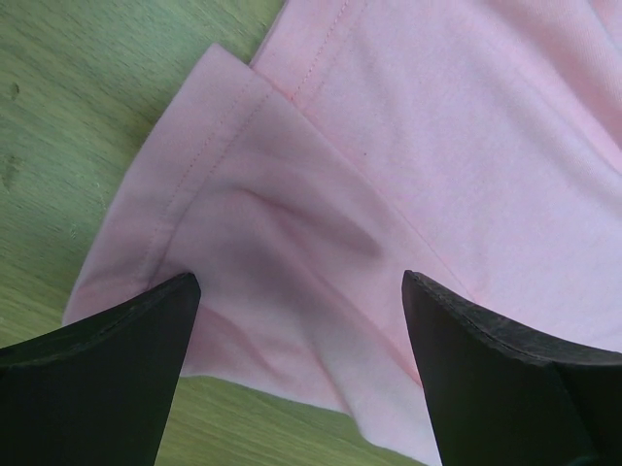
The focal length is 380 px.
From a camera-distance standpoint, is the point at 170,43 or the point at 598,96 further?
the point at 598,96

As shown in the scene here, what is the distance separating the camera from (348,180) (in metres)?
0.15

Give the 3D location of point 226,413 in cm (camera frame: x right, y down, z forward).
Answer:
(-4.1, 8.2, 17.7)

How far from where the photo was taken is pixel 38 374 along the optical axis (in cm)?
6.4

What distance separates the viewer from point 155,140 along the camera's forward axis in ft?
0.43

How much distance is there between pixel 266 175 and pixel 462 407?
98 mm

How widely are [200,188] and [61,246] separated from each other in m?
0.05

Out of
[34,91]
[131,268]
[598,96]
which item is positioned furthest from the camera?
[598,96]

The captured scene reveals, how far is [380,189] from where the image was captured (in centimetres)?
15.8

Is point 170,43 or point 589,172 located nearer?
point 170,43

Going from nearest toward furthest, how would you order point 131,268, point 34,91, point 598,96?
point 34,91
point 131,268
point 598,96

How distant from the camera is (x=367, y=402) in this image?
0.19 meters

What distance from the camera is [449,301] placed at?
108 mm

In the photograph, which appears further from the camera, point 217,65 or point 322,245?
point 322,245

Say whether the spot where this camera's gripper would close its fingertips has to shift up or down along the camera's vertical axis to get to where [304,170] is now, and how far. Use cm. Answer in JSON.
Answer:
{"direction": "up", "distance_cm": 4.2}

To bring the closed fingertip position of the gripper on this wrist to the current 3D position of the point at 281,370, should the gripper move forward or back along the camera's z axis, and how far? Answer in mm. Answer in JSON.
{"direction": "forward", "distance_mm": 23}

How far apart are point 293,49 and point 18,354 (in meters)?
0.12

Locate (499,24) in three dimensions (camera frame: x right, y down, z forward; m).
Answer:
(0.073, -0.084, 0.147)

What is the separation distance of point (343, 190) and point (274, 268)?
0.04 meters

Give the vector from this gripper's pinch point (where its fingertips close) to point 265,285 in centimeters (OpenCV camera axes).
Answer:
(-1.4, 0.3, 0.7)

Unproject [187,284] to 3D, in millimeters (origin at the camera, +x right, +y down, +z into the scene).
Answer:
(-46, 17, 137)

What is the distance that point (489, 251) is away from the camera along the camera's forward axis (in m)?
0.18

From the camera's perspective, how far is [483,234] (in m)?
0.18

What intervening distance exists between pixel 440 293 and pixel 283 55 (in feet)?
0.32

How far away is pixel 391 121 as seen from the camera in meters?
0.15

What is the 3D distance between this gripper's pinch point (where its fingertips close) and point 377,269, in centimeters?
3.9

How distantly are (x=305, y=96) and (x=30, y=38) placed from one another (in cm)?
8.7
